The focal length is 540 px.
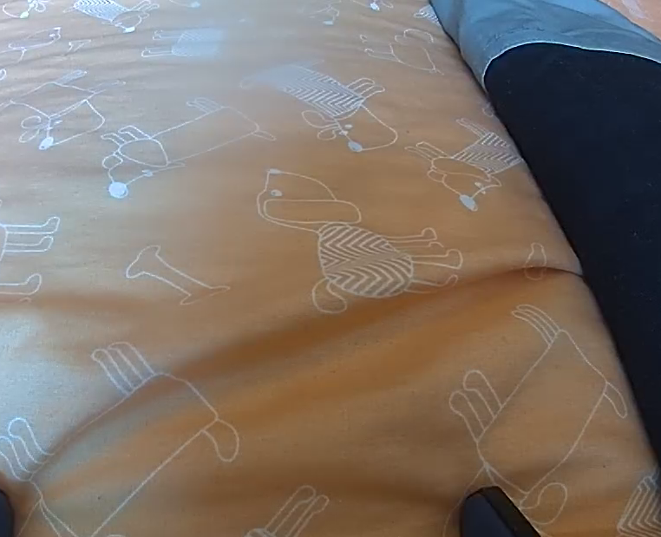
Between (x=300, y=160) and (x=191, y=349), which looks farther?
(x=300, y=160)

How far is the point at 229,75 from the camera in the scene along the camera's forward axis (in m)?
0.209

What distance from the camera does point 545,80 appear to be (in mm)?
201

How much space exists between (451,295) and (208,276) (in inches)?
2.40

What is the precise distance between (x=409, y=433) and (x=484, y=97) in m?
0.160

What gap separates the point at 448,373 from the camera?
117 mm

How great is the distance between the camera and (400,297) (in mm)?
131

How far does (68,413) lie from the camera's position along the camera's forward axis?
0.324 feet

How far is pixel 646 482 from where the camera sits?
0.103 meters

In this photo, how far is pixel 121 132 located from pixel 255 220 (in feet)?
0.227

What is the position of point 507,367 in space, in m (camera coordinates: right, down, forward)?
(0.042, 0.022, 0.121)

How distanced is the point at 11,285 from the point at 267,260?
0.068 m

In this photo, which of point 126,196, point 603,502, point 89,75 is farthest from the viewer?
point 89,75

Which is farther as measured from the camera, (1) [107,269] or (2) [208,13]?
(2) [208,13]

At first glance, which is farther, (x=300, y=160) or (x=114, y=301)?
(x=300, y=160)

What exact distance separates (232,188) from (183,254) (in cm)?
3.1

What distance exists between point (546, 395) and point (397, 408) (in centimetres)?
3.8

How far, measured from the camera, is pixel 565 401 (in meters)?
0.116

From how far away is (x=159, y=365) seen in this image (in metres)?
0.110

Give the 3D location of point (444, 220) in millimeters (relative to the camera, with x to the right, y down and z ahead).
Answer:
(34, -14, 156)

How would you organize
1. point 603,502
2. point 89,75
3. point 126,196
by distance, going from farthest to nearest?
point 89,75, point 126,196, point 603,502

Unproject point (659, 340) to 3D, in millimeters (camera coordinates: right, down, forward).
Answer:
(87, 15, 120)

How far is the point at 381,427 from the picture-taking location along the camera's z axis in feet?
0.350
